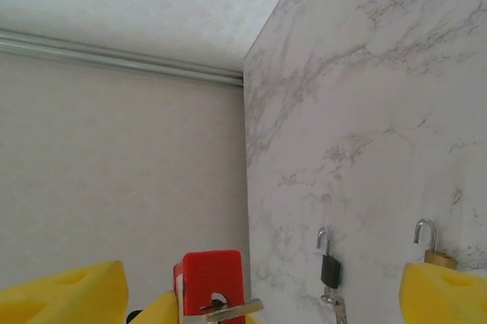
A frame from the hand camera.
depth relative to the camera, the red padlock seen at (207, 281) vs the black padlock seen at (331, 269): farther or closer? closer
Taking the brass padlock seen at (433, 254) as the reference, is the red padlock seen at (207, 281) closer or farther from the camera's point of view? closer
If someone dragged the black padlock seen at (331, 269) to the silver key seen at (227, 312), would that drag bring the object closer to the camera or farther from it? closer
In the photo, which way is away from the red padlock seen at (207, 281) for the gripper, vertically speaking? up
The red padlock seen at (207, 281) is the target. Which way does the black padlock seen at (331, 269) have to move in the image to reach it, right or left? left
From the camera's view, to reach the black padlock seen at (331, 269), which way must the brass padlock seen at (433, 254) travel horizontally? left
To open up space between the gripper and the silver key seen at (227, 312), which way should the gripper move sideways? right
